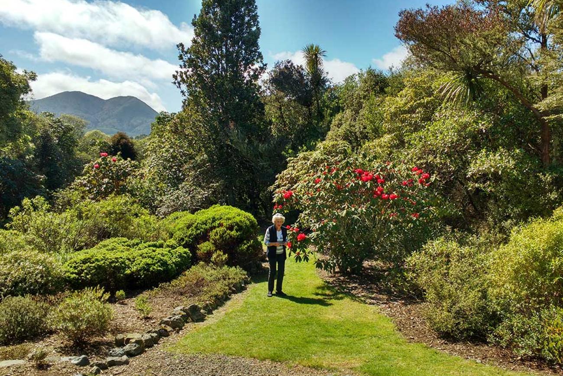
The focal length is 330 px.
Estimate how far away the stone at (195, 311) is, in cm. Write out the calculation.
Edges: (190, 304), (199, 321)
Physical span ≈ 34.9 cm
Apparent span = √((199 - 190)² + (321 - 304)²) = 19 px
Distance = focal length · physical span / apparent span = 330 · 34.9 / 19 = 606.2 cm
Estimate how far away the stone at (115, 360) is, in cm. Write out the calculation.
Edges: (105, 362), (129, 359)
Physical span ≈ 30.1 cm
Apparent span = √((129 - 105)² + (362 - 359)²) = 24 px
Distance = focal length · physical span / apparent span = 330 · 30.1 / 24 = 413.9 cm
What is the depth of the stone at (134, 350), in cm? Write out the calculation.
Edges: (123, 349), (143, 349)
Physical span ≈ 28.4 cm
Apparent span = 143 - 123 = 20 px
Distance = focal length · physical span / apparent span = 330 · 28.4 / 20 = 468.6 cm
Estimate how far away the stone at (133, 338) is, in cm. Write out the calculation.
Edges: (124, 339), (141, 337)
Physical span ≈ 25.3 cm
Apparent span = √((141 - 124)² + (339 - 337)²) = 17 px
Distance = focal length · physical span / apparent span = 330 · 25.3 / 17 = 491.1 cm
